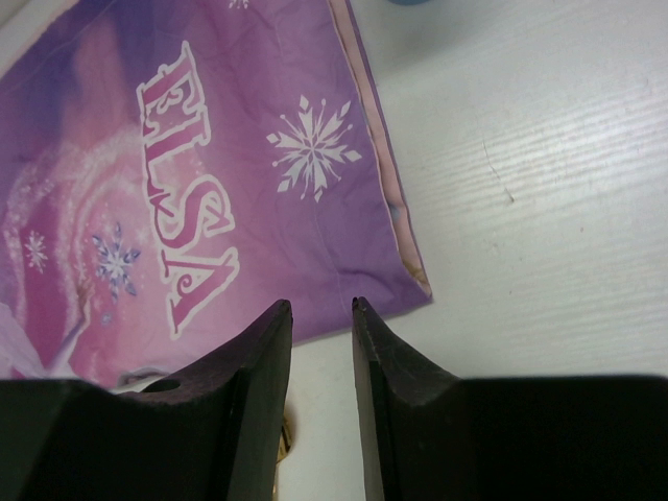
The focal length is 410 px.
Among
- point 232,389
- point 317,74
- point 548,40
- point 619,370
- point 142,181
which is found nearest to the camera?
point 232,389

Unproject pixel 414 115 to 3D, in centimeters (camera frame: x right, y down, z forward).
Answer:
(4.8, -8.5, 25.2)

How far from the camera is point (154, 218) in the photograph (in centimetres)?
34.3

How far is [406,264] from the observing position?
0.805ft

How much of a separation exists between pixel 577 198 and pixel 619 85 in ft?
0.192

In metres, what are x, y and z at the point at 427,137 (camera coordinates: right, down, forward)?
(0.055, -0.070, 0.248)

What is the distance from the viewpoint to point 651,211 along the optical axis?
0.637ft

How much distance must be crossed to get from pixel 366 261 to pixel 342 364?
0.243 feet

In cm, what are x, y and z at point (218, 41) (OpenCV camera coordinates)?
(-9.4, -16.9, 32.6)

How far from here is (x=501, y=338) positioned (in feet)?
0.732

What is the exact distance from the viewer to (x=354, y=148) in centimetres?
26.3

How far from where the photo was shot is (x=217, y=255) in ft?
1.013

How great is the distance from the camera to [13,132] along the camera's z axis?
466mm

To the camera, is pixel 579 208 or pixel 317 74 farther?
pixel 317 74

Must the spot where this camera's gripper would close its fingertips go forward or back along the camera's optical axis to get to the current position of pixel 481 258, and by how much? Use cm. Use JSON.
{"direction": "forward", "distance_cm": 8.1}

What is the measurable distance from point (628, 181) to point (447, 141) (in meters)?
0.094

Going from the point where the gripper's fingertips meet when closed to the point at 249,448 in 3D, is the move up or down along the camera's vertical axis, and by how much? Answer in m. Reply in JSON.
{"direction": "down", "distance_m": 0.017}

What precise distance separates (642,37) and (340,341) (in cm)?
22.9

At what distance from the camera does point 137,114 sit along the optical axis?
0.368 metres

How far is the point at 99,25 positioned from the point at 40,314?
0.300 meters

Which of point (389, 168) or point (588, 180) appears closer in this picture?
point (588, 180)

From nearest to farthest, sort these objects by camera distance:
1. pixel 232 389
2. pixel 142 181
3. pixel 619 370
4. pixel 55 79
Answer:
pixel 232 389, pixel 619 370, pixel 142 181, pixel 55 79

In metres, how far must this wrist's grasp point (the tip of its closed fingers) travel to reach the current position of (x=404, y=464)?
0.095

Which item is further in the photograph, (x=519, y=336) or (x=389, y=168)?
(x=389, y=168)

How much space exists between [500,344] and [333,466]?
13.5cm

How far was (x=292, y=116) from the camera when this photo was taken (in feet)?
0.941

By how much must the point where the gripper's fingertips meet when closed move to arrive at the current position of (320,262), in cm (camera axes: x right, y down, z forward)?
(-0.4, -1.4, 11.2)
